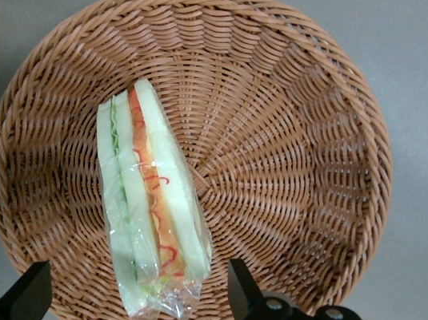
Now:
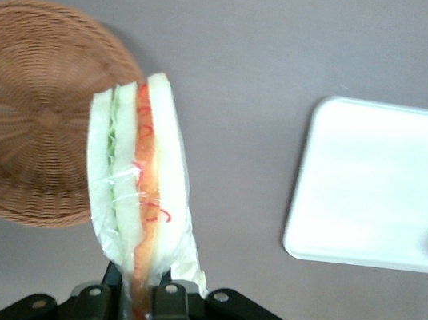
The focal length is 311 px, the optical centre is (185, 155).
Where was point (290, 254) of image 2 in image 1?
out of view
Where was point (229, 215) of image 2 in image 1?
out of view
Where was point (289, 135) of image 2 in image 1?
out of view
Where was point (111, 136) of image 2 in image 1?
moved
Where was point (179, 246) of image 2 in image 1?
moved
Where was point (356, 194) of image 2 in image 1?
out of view
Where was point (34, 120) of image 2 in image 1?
hidden
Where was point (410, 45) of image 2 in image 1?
out of view
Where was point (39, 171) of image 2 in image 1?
hidden
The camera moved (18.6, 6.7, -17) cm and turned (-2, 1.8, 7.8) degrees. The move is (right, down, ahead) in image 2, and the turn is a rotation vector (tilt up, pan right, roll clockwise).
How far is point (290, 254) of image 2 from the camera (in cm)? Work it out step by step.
Match in image 1: out of view, so can't triangulate
Depth by eye: about 51.9 cm
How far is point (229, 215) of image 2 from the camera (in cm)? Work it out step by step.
Match in image 1: out of view, so can't triangulate
Depth by eye: about 49.8 cm
